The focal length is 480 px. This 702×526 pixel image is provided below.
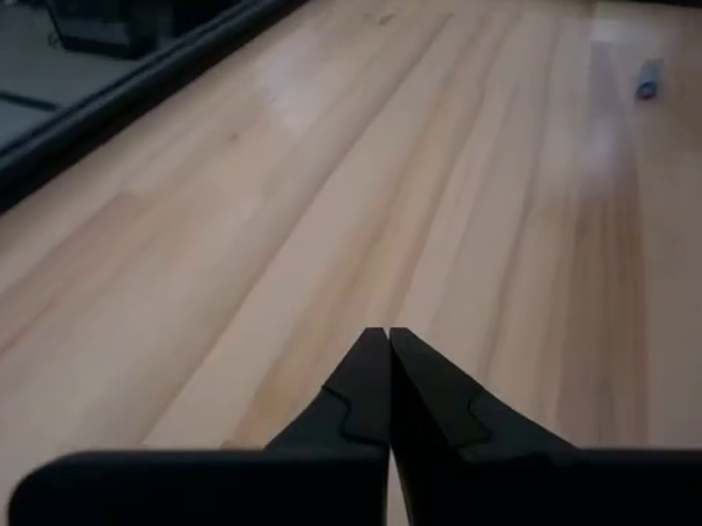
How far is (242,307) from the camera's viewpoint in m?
0.179

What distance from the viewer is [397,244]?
0.205m

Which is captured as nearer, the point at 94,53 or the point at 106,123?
the point at 106,123

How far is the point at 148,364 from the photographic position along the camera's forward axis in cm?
16.0

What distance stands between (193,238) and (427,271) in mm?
102

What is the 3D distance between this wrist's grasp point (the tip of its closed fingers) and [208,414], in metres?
0.070

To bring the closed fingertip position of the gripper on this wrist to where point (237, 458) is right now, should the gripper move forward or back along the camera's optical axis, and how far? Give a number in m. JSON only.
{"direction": "back", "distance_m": 0.076}

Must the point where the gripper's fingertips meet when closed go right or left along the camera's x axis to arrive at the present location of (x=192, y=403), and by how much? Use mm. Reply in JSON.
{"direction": "left", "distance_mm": 58}

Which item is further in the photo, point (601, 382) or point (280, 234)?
point (280, 234)

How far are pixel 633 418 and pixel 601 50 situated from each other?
0.317 metres

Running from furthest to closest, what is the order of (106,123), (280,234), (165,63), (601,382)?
(165,63), (106,123), (280,234), (601,382)

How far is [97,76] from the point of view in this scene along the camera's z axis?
7.399ft

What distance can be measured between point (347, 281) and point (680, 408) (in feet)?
0.392

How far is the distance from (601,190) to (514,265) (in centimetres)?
7.6

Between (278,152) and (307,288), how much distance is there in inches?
4.01

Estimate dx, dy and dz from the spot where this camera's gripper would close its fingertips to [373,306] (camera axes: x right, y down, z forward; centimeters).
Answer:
(0.1, -0.4, 7.1)

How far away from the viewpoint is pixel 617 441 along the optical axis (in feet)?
0.469

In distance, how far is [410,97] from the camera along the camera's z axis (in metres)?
0.305

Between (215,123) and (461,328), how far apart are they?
7.60 inches

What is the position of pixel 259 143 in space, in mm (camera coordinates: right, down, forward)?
(-51, -66, 263)

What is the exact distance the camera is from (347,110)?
0.291 metres

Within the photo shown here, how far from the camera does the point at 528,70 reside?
0.334 metres

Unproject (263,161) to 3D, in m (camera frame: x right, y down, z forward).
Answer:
(-0.046, -0.054, 0.250)

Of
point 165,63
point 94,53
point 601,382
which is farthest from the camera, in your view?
point 94,53

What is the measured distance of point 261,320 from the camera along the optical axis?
174 mm

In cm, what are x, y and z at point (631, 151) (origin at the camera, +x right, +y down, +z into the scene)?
(15.3, -6.1, 26.1)
